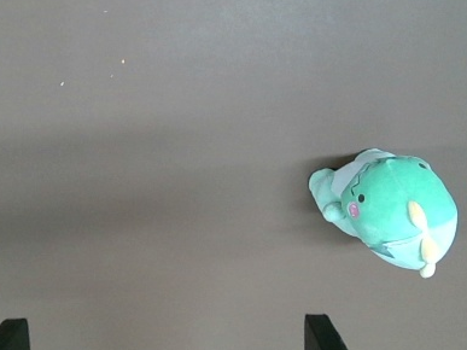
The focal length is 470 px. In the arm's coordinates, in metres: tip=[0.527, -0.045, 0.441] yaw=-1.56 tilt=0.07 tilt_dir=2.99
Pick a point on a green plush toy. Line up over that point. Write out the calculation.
Green plush toy: pixel (384, 198)
Spot straight below the gripper: (190, 139)
Offset right in the picture ≈ 0.185 m
Offset up in the picture ≈ -0.032 m
Picture right, in the arm's axes = (cos(yaw), sin(yaw)) = (cos(-1.56), sin(-1.56)) = (0.011, -1.000)
Picture up, in the arm's axes = (-sin(yaw), cos(yaw)) = (1.000, 0.011)
Move = offset right × picture right + offset up × picture up = 0.185 × (0.011, -1.000) + (-0.032) × (1.000, 0.011) = (-0.030, -0.185) m
Goal = tip + move = (0.527, -0.045) + (-0.030, -0.185) = (0.497, -0.230) m
Length of the move = √((-0.030)² + (-0.185)²) = 0.187 m
Already lined up (within 0.02 m)? 0.187 ≥ 0.02, so no
